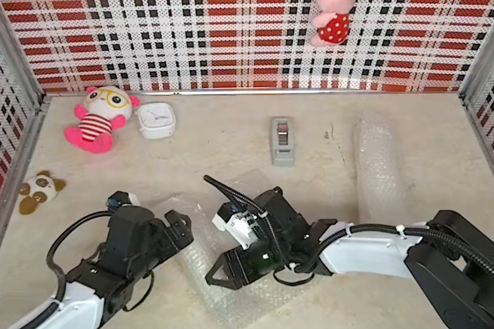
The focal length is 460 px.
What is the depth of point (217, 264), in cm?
80.8
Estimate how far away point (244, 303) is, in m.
0.83
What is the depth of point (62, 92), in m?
1.28
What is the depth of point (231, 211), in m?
0.83
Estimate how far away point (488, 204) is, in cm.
101.6
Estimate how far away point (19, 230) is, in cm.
98.8
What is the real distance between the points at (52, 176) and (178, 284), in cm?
41.0
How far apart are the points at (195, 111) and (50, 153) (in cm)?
37.7
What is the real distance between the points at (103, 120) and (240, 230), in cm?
47.4
